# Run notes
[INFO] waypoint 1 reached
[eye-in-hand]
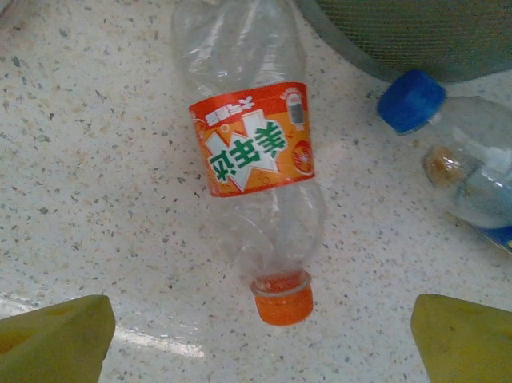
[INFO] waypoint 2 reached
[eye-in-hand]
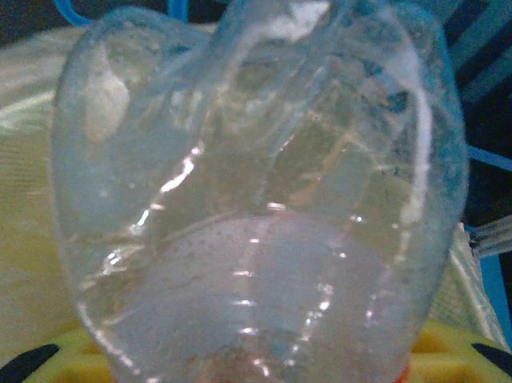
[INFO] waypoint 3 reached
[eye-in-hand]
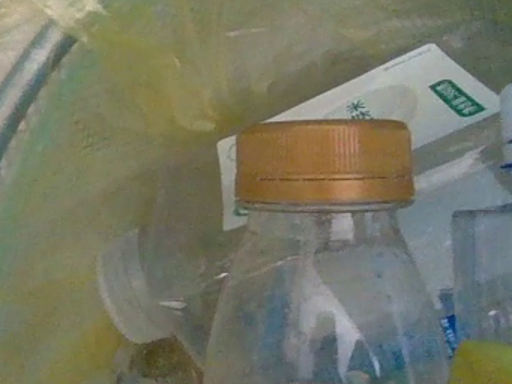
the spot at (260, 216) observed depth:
129 mm.
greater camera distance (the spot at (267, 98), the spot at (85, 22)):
The spot at (267, 98).
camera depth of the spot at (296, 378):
121 mm.
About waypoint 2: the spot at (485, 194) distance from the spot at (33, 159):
538 mm.
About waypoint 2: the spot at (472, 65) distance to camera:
288 mm.
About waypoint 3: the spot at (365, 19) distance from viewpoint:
194 mm.
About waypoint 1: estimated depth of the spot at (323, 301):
200 mm.
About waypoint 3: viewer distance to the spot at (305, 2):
171 mm.
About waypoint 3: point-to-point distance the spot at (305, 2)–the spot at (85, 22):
75 mm.
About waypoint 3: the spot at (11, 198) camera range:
118 mm.
